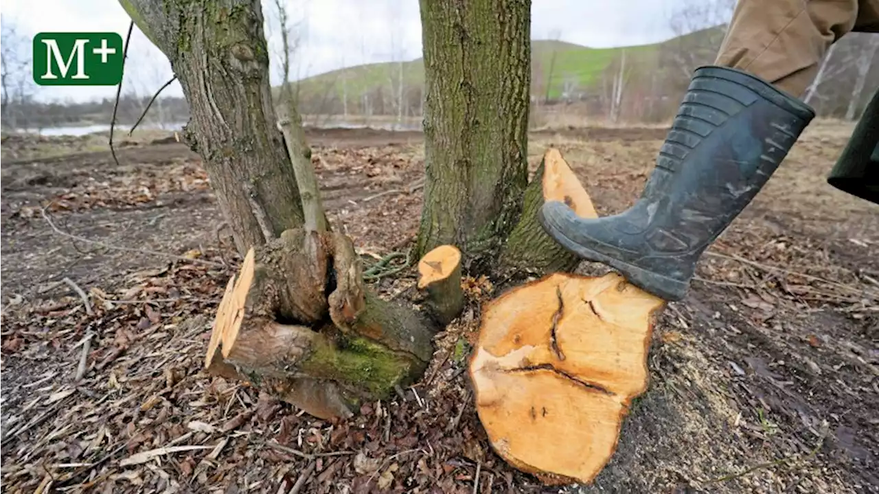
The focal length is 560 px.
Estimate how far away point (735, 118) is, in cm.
61.6
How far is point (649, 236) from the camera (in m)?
0.661
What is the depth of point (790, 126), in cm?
61.4
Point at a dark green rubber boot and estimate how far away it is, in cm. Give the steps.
Pixel: (692, 183)
Opposite edges: (610, 264), (779, 91)
Span in pixels = √((779 − 610)² + (264 − 91)²) = 242 px
Physical span ≈ 27.7 cm
Distance from the camera = focal length × physical span ÷ span in pixels = 560 × 27.7 ÷ 242 = 64.1 cm
